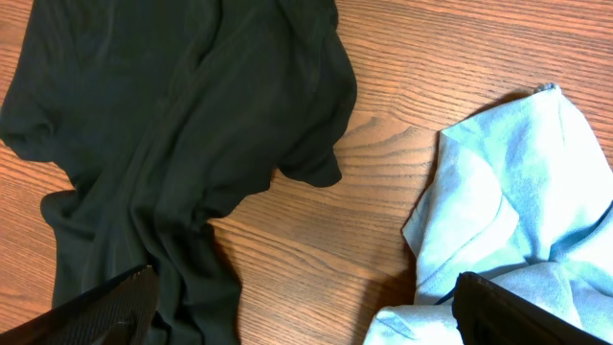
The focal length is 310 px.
Say whether the arm needs to shift left or right to align with the black garment near <177, 95>.
A) left B) right
Answer: A
What's the forward offset of the black garment near <177, 95> from the fingertips along the tool axis?
A) 37.3 centimetres B) 17.8 centimetres
Answer: B
